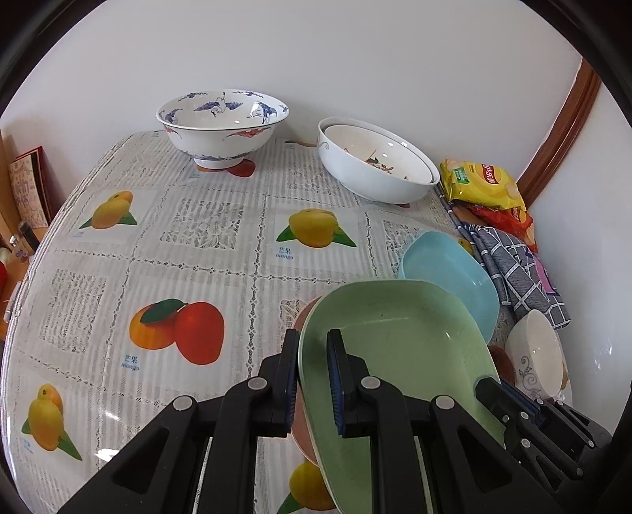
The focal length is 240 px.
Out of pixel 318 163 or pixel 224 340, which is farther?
pixel 318 163

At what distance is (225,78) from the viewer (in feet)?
0.938

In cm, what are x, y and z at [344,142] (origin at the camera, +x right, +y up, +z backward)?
(5.4, 22.3, -36.2)

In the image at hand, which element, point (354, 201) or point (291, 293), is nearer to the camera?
point (291, 293)

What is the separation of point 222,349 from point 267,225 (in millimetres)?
137

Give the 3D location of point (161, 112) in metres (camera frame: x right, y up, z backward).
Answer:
(-0.194, 0.209, -0.216)

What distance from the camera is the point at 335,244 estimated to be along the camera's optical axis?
0.261 meters

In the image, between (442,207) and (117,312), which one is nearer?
(117,312)

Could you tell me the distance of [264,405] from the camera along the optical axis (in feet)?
0.232

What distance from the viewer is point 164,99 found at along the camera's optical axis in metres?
0.286

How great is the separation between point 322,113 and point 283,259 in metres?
0.307

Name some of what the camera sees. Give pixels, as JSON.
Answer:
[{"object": "pink plate", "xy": [302, 320]}]

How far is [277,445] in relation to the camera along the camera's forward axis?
0.462 feet

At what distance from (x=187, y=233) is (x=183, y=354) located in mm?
122

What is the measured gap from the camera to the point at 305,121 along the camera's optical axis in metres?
0.374

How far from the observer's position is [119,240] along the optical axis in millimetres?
192

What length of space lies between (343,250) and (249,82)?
0.327 meters

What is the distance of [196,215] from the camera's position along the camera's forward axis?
23.6 cm
